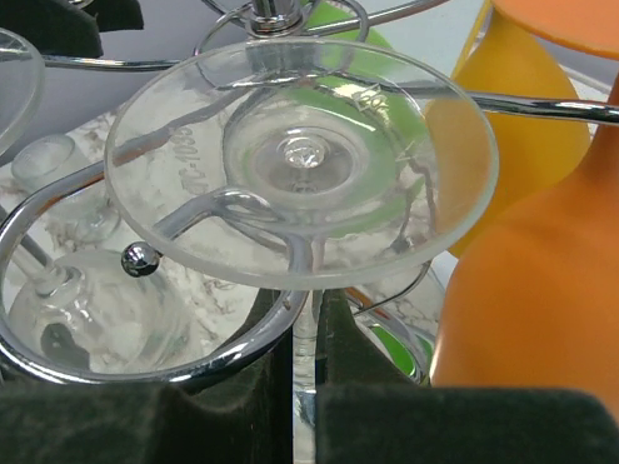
> How far is the spot at (251, 360) to the spot at (121, 422) (millimeters)? No need to be exact.
55
> Camera distance of the spot at (86, 6) (millimeters)? No need to be exact.
228
> Could you figure out which of the spot at (472, 19) and the spot at (251, 360) is farther away?
spot at (472, 19)
